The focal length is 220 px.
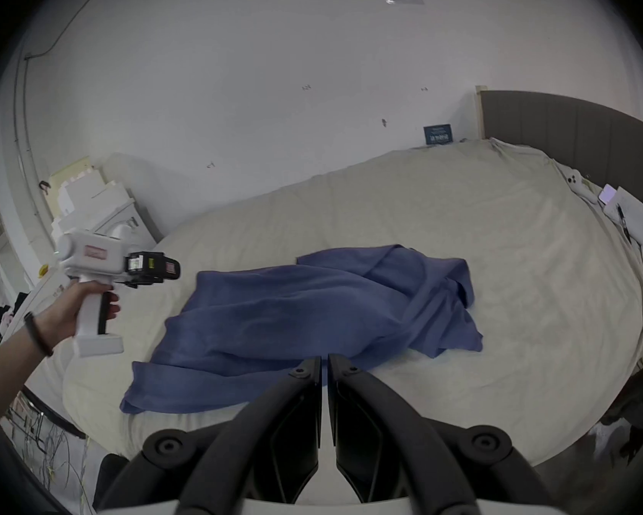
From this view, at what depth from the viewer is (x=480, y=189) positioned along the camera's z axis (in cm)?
47.8

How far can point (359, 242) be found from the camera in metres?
0.452

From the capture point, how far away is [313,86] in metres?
0.876

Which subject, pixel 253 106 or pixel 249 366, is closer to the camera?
pixel 249 366

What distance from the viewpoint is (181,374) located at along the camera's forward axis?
28.7cm

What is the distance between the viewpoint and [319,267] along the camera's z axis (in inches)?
15.52

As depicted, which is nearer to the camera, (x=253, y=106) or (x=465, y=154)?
(x=465, y=154)

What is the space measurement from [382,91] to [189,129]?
1072mm

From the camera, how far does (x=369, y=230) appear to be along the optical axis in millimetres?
475

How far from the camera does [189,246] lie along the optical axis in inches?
30.82

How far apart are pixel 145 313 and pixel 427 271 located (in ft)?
2.318

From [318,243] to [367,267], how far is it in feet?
0.593

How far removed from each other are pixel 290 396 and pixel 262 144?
1214mm

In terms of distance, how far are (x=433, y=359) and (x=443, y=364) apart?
0.014 metres

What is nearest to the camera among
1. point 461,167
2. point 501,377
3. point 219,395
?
point 501,377

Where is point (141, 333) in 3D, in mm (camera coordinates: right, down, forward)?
(-477, 195, 423)

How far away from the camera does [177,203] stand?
3.948 ft

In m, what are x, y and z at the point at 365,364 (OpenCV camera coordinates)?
(0.051, 0.123, 0.228)

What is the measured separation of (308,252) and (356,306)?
9.70 inches

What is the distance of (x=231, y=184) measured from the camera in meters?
1.161

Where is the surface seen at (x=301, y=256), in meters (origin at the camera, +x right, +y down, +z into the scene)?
(-0.045, -0.002, 0.475)

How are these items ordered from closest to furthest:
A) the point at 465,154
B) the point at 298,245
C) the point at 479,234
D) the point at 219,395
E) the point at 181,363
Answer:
1. the point at 219,395
2. the point at 181,363
3. the point at 479,234
4. the point at 298,245
5. the point at 465,154

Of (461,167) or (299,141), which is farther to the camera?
(299,141)
